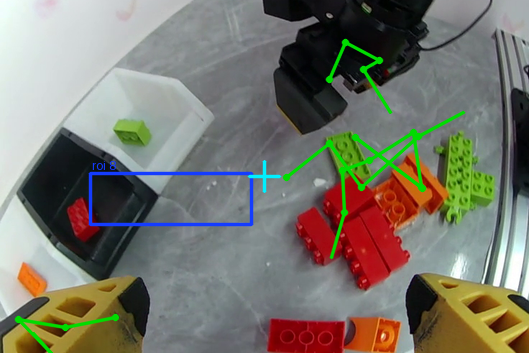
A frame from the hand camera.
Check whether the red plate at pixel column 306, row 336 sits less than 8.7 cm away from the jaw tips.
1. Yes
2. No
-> 2.
